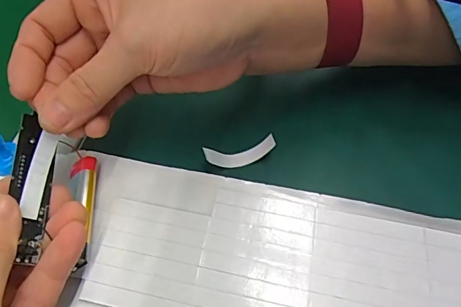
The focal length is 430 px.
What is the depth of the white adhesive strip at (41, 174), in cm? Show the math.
Opposite edges: (50, 133), (25, 218)
Real size: about 3.9 cm
Size in pixels = sqrt((50 - 25)^2 + (218 - 133)^2) = 89 px
Depth = focal length * real size / size in pixels = 430 * 3.9 / 89 = 18.8 cm
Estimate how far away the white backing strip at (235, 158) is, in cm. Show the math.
Opposite edges: (205, 159), (275, 145)
Real size: about 3.9 cm
Size in pixels = sqrt((275 - 205)^2 + (159 - 145)^2) = 71 px
Depth = focal length * real size / size in pixels = 430 * 3.9 / 71 = 23.6 cm
